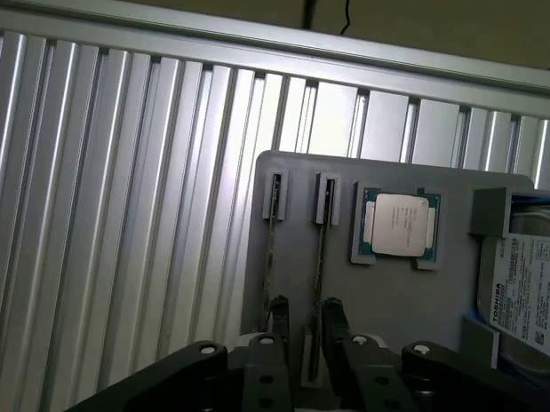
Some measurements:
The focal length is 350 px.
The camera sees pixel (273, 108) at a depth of 26.8 centimetres.
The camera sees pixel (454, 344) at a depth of 25.3 centimetres.
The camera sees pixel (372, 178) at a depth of 25.7 centimetres.
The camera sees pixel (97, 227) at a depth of 26.5 centimetres.
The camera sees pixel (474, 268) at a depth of 25.4 centimetres.
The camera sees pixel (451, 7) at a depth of 104.4 centimetres.
